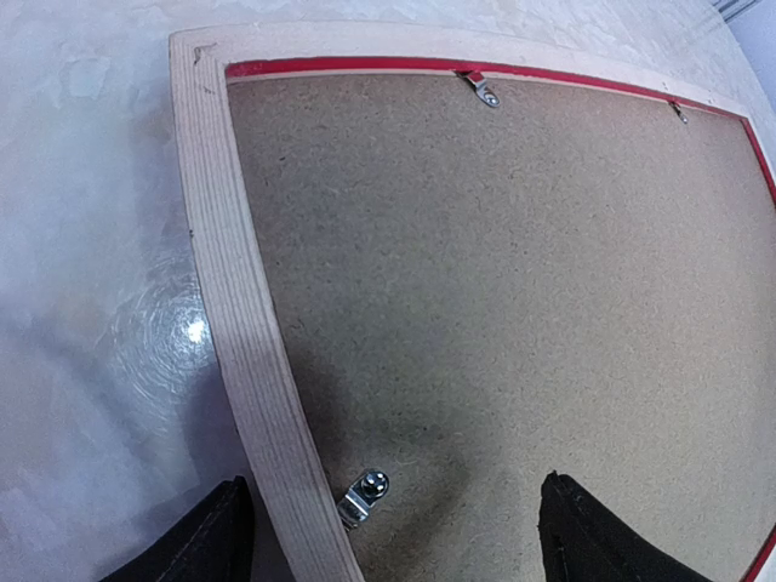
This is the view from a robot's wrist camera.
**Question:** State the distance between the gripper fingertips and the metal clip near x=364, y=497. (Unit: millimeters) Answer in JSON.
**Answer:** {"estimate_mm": 8}

